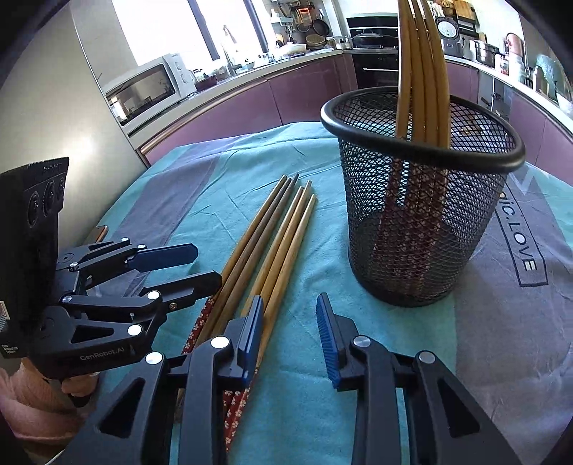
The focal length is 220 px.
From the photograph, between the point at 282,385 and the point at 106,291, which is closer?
the point at 282,385

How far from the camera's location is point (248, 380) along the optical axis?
6.6 centimetres

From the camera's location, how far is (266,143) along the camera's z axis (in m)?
0.271

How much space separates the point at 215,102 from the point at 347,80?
5.825 ft

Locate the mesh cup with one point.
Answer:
(423, 214)

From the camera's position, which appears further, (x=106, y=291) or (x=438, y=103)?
(x=106, y=291)

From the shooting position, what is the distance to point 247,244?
0.554ft

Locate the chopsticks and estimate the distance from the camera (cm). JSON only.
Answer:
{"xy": [276, 245], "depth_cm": 16.0}

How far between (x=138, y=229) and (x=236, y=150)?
0.174m

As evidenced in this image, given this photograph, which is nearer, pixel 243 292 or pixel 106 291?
pixel 243 292

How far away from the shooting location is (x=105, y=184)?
366mm

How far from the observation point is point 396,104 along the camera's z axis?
3.52 inches

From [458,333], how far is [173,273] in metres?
0.218

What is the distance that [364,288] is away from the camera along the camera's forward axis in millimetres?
126

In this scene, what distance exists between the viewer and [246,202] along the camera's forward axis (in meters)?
0.211

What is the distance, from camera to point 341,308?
122 millimetres

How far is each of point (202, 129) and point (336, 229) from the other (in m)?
0.728

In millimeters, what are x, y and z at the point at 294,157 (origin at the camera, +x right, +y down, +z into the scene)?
(7, -101, 233)

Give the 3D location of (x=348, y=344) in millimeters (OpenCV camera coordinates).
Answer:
(24, 38, 79)
